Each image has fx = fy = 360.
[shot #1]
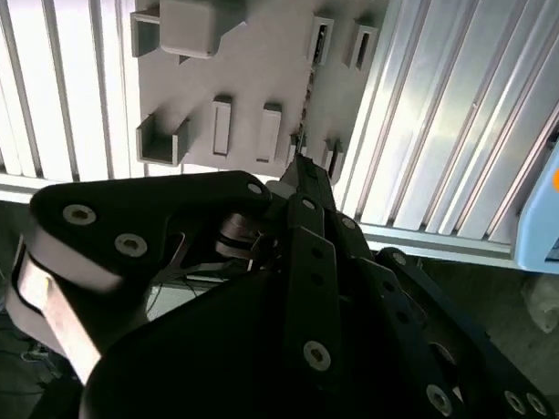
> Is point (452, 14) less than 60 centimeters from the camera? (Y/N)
Y
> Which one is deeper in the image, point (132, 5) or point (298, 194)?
point (132, 5)
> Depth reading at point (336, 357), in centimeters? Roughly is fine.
7 centimeters
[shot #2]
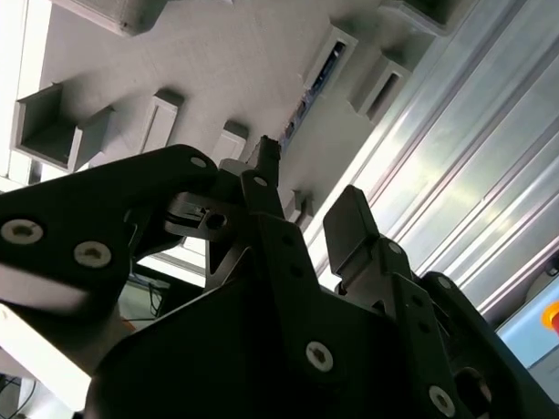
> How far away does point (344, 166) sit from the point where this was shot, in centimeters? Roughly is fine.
26 centimeters
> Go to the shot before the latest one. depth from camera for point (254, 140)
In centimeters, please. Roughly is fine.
36 centimeters
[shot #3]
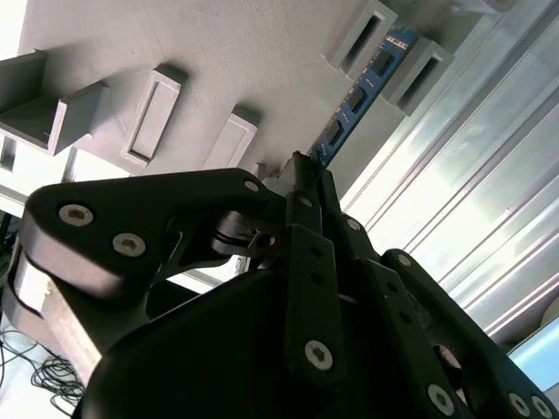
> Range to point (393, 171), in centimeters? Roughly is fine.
24 centimeters
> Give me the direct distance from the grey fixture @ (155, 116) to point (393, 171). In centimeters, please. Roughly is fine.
15 centimeters
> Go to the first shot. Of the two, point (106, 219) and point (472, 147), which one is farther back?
point (472, 147)
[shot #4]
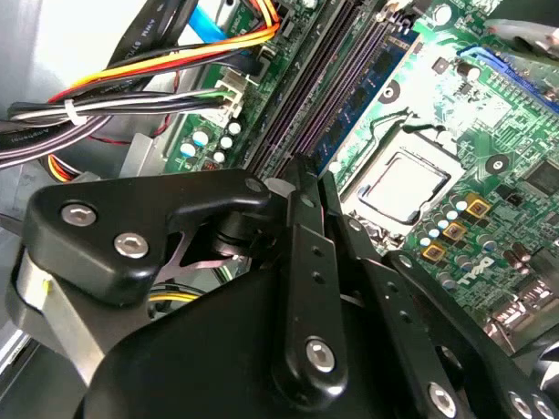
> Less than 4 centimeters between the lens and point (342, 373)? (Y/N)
N
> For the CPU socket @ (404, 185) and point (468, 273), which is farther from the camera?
point (468, 273)
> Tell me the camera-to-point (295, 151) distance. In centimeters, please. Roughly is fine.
18 centimeters
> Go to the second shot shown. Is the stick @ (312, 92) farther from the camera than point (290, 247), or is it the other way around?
the stick @ (312, 92)
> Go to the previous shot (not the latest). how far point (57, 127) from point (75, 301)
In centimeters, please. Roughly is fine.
14 centimeters
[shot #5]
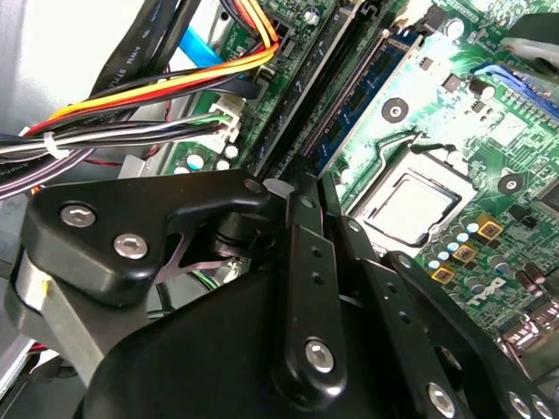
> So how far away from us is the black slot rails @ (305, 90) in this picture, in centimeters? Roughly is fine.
14 centimeters
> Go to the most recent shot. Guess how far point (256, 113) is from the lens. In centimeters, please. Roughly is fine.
16 centimeters
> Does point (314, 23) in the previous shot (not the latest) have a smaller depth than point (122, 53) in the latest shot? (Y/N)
N
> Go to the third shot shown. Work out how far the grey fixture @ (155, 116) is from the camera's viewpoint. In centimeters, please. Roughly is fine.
21 centimeters
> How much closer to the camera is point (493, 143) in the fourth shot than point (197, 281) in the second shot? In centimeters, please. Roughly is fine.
14 centimeters
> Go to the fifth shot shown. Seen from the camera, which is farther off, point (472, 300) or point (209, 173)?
point (472, 300)
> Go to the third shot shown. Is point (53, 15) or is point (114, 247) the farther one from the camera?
point (53, 15)
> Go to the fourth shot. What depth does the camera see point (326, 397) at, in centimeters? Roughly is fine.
6 centimeters
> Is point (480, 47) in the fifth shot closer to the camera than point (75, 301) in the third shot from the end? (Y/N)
N
